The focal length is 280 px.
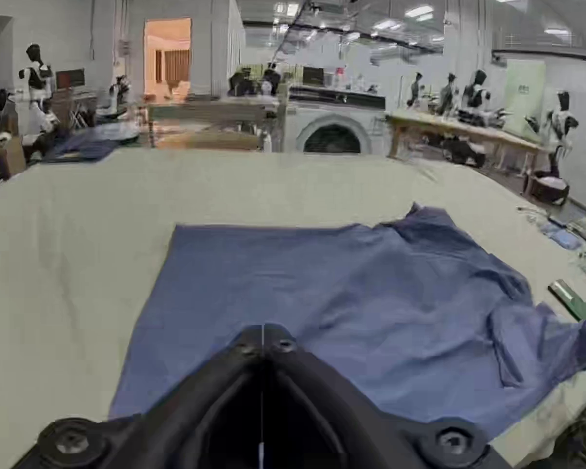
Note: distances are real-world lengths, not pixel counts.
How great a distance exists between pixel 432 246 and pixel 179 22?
687.2 cm

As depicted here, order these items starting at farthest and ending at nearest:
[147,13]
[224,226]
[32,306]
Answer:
[147,13] > [224,226] > [32,306]

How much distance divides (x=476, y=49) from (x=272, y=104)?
6.549 meters

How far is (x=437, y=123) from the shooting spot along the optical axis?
1.515 metres

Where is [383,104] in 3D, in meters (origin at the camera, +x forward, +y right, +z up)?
(1.433, 0.546, 0.734)

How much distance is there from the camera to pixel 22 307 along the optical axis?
25.1 centimetres

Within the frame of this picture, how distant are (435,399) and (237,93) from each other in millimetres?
2885

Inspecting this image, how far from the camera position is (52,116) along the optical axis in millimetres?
2384

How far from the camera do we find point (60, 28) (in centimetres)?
285.3

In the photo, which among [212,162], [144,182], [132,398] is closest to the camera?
[132,398]

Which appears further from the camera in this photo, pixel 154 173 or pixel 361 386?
pixel 154 173

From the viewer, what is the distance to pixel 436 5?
4.841m

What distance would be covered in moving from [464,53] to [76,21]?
8596mm

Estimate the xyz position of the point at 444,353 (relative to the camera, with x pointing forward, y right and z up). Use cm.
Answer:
(29.7, 19.1, -15.0)

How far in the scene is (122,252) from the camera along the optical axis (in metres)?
0.404

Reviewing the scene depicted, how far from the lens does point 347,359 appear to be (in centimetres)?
28.9

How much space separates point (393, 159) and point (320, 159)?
36.0 centimetres

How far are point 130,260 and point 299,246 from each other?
11.10 inches

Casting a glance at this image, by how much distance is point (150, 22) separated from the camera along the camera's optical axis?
4.348 meters

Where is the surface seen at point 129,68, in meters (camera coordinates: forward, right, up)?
(4.750, -3.662, 3.765)

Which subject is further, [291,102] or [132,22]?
[132,22]

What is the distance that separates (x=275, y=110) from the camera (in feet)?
4.871

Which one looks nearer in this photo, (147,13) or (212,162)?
(212,162)
